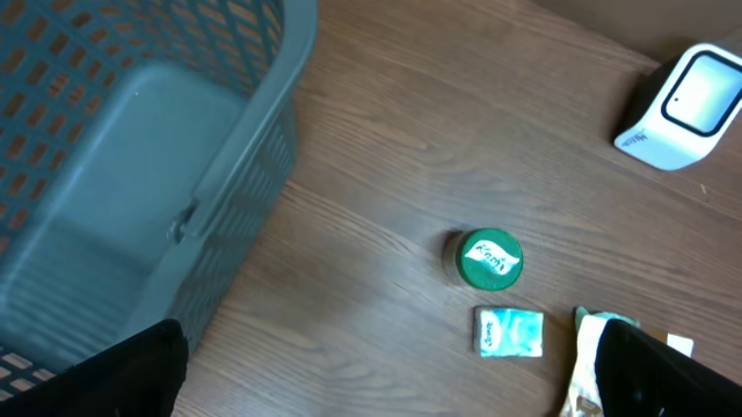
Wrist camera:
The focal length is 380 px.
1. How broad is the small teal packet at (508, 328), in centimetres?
5.5 cm
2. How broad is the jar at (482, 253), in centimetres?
6.2 cm
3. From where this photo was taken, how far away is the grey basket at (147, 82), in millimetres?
I'd estimate 453 mm.
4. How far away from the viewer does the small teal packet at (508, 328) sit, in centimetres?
Roughly 43.6 cm from the viewpoint.
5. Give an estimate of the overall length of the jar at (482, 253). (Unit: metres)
Around 0.090 m long.
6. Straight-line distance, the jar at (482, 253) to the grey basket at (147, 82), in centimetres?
approx 43.9 cm
